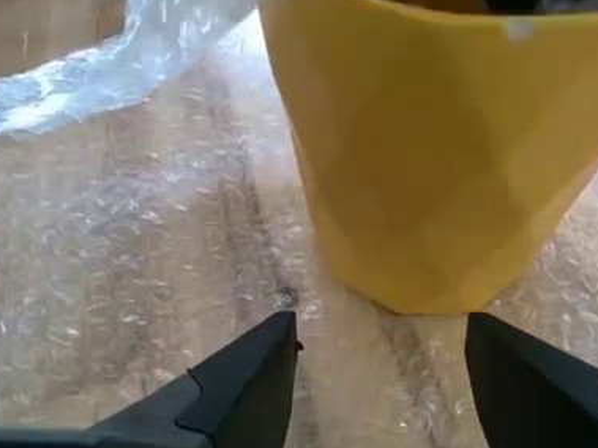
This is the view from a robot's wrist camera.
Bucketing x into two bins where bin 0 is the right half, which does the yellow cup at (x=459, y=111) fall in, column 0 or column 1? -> column 0
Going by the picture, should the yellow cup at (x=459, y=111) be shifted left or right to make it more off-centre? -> right
